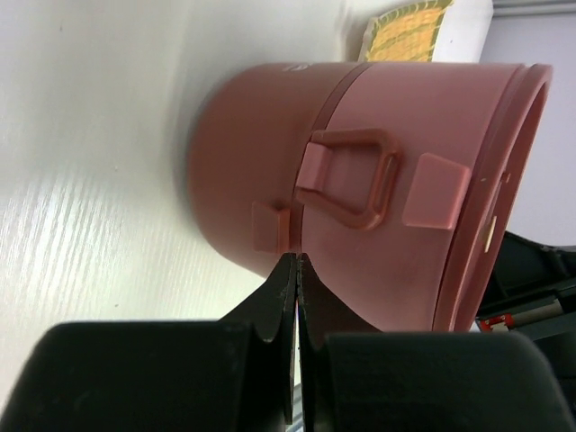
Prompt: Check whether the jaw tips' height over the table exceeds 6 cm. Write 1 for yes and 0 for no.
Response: 1

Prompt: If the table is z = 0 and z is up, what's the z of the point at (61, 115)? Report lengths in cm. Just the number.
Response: 0.0

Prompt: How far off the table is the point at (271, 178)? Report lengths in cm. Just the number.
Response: 7.6

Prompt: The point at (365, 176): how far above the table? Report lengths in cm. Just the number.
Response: 12.4

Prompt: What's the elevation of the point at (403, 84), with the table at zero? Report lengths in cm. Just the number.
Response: 12.3

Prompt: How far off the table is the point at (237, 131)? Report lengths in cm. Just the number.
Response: 4.3

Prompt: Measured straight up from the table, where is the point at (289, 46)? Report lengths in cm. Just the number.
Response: 0.0

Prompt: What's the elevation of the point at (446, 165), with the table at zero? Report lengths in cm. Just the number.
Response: 15.2

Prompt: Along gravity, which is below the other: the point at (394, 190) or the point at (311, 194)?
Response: point at (311, 194)

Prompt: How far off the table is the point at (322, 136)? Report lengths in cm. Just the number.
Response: 10.1

